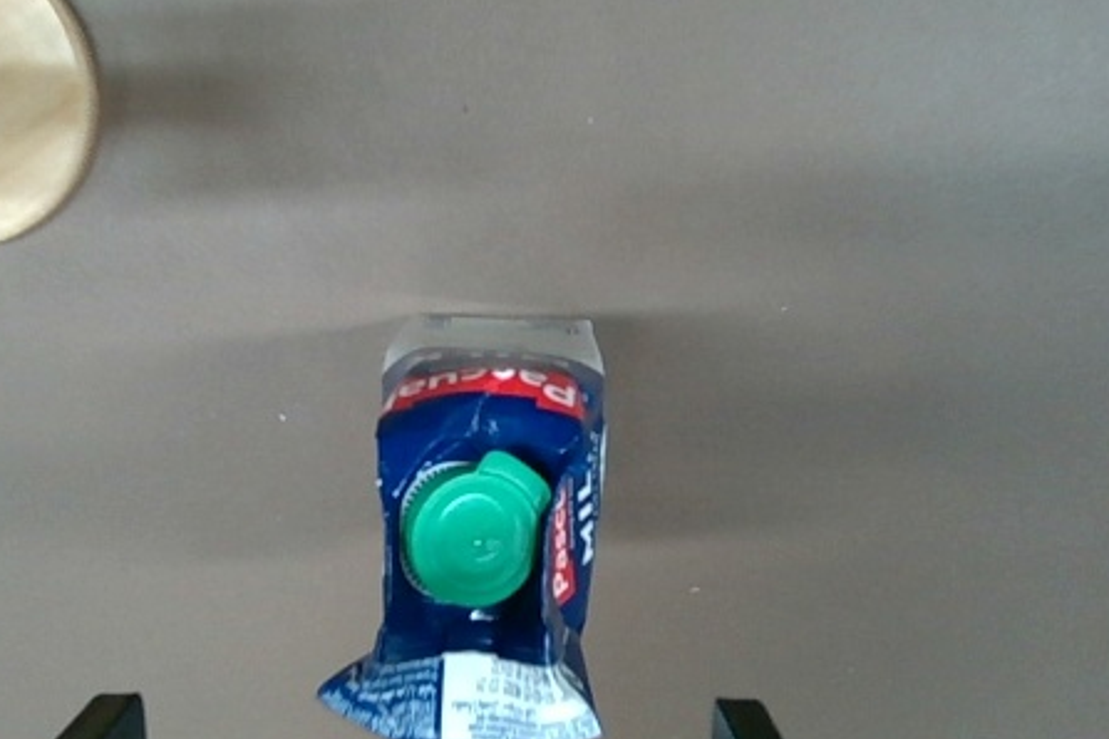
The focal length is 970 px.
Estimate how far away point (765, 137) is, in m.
0.38
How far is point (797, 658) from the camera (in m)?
0.43
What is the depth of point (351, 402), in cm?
40.8
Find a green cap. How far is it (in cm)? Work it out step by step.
Pixel: (472, 519)
Edge pixels: (451, 601), (490, 452)
Size in pixels = sqrt((490 - 451)^2 + (601 - 452)^2) = 154 px
Physical size ≈ 3.4 cm
Depth = focal length * physical size / size in pixels = 970 * 3.4 / 154 = 21.4 cm
